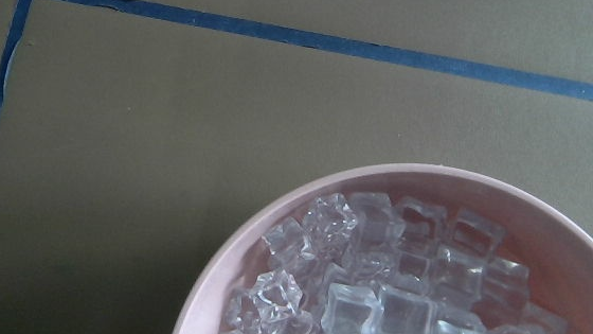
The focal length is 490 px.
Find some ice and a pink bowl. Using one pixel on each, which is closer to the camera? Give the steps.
Ice: at (473, 233), depth ≈ 24.1 cm
Pink bowl: at (544, 241), depth ≈ 21.8 cm
Depths: 21.8 < 24.1
Answer: pink bowl
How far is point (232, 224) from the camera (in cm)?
30.2
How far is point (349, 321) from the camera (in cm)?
23.6
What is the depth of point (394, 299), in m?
0.237
